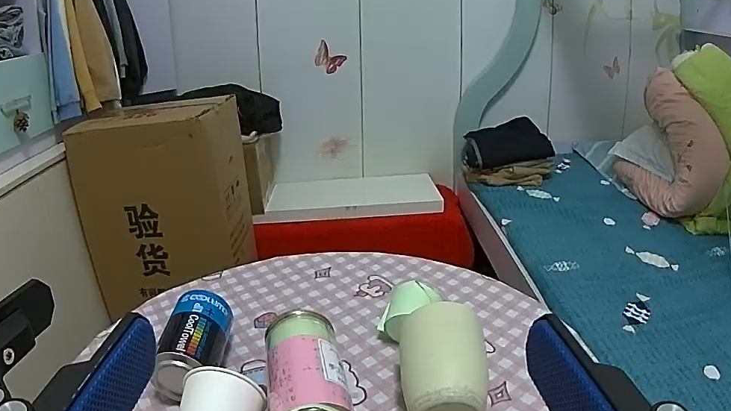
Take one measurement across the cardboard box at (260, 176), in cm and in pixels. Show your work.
Physical size ≈ 28.5 cm
Endpoints: (260, 134), (260, 214)
Apparent size = 214 − 134 = 80 px
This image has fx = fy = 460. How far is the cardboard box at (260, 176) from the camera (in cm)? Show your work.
Distance from the camera = focal length × physical size / apparent size = 460 × 28.5 / 80 = 163.9 cm
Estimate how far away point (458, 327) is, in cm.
36.5
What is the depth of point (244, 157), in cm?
149.0
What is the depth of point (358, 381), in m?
0.414
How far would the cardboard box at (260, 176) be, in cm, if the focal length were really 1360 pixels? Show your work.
Distance from the camera = focal length × physical size / apparent size = 1360 × 28.5 / 80 = 484.5 cm
